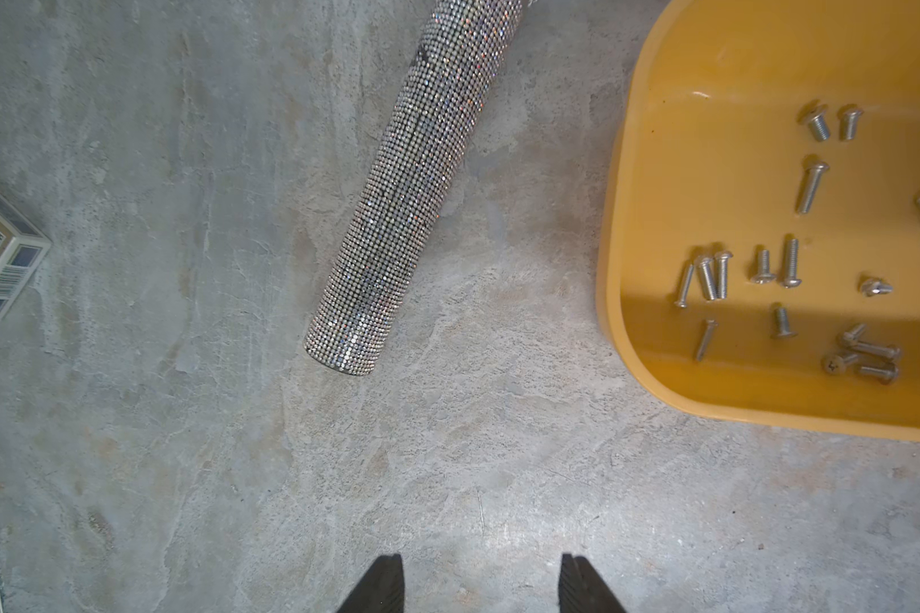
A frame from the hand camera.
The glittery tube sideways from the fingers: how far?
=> Left 1.2 inches.
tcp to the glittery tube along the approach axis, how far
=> 5.2 inches.
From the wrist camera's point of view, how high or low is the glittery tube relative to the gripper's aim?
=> Up 3.0 inches.
